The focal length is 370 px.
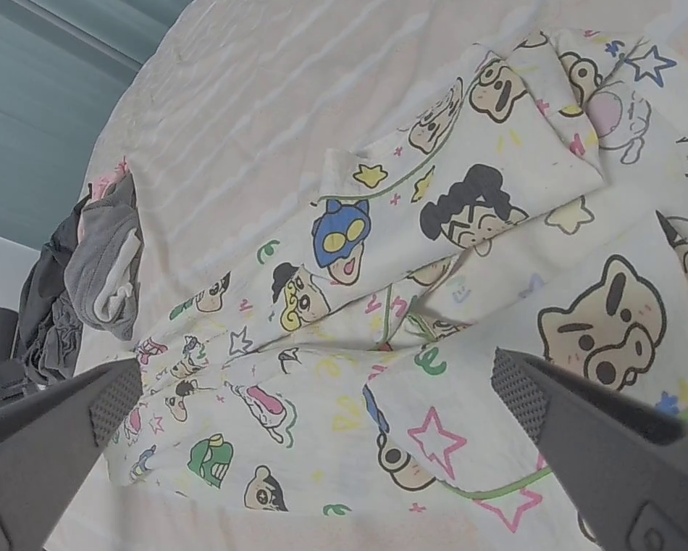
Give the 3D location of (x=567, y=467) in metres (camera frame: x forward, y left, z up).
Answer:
(0.074, -0.047, -0.043)

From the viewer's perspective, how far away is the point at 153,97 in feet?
2.666

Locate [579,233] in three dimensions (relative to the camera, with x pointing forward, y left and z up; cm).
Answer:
(16.4, -11.2, 1.5)

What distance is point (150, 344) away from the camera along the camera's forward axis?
13.99 inches

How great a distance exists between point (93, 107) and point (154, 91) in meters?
0.929

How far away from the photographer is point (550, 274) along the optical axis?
16.9cm

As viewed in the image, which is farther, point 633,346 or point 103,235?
point 103,235

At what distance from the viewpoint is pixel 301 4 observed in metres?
0.397

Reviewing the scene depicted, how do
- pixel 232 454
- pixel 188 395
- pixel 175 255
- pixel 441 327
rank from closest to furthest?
pixel 441 327 < pixel 232 454 < pixel 188 395 < pixel 175 255

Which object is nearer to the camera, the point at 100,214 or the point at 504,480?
the point at 504,480

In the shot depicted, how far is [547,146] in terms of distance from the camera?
145mm

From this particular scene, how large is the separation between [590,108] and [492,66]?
5.8cm

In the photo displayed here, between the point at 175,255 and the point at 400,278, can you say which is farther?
the point at 175,255

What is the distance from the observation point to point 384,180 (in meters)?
0.231

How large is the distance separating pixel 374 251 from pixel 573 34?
0.163 meters

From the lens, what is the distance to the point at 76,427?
6.6 centimetres

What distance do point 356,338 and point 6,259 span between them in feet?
9.001

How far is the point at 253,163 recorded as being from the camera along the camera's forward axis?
14.35 inches

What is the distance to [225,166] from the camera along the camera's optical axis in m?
0.405

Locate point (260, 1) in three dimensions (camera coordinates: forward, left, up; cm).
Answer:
(50.1, 13.6, 44.9)

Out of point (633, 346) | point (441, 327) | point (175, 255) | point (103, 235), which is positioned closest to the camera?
point (633, 346)

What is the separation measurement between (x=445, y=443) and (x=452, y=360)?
1.27 inches

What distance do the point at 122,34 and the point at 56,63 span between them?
33.8cm
